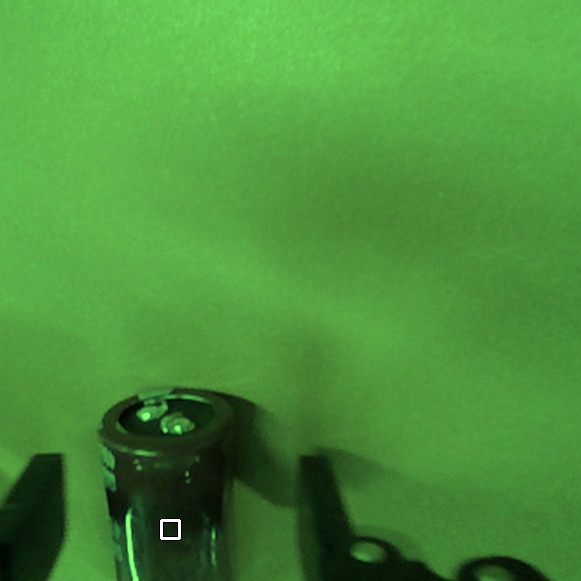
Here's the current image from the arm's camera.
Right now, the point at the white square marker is 2.9 cm from the gripper tips.
